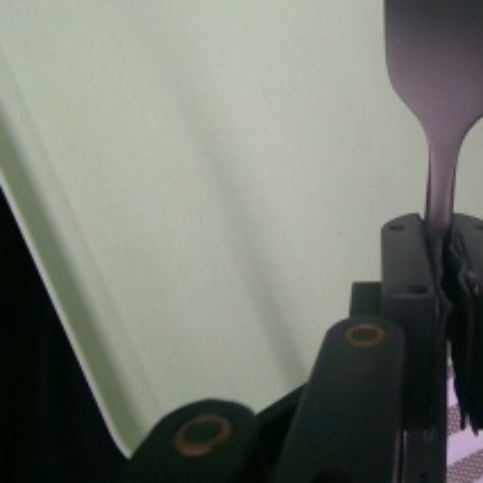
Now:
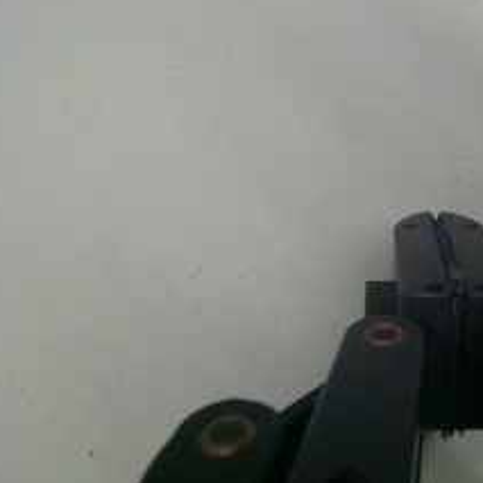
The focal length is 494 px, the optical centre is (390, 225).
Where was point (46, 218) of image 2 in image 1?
[334, 112]
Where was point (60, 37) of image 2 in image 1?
[358, 11]
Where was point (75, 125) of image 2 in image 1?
[358, 65]
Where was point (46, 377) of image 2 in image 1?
[321, 192]
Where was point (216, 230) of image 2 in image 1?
[419, 145]
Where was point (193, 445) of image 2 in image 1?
on the gripper
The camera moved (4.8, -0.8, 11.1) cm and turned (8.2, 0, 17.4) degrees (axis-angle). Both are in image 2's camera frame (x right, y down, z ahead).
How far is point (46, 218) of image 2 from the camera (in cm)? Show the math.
In image 1: (334, 112)
Lens distortion: small
Without the rotation = (334, 112) rotated by (-8.2, 0, -17.4) degrees = (315, 205)
Shift in x = 315 - 46 = 269 px
Pixels from centre = 315 - 390 = -75 px
Depth = (focal length × move right - pixels from centre × move ahead) / shift = (494 × 4.8 - (-75) × 11.1) / 269 = (2371.2 - (-832.5)) / 269 = 3203.7 / 269 = 11.9 cm
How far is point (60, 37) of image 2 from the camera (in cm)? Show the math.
In image 1: (358, 11)
Lens distortion: small
Without the rotation = (358, 11) rotated by (-8.2, 0, -17.4) degrees = (310, 108)
Shift in x = 310 - 60 = 250 px
Pixels from centre = 310 - 390 = -80 px
Depth = (focal length × move right - pixels from centre × move ahead) / shift = (494 × 4.8 - (-80) × 11.1) / 250 = (2371.2 - (-888)) / 250 = 3259.2 / 250 = 13.0 cm
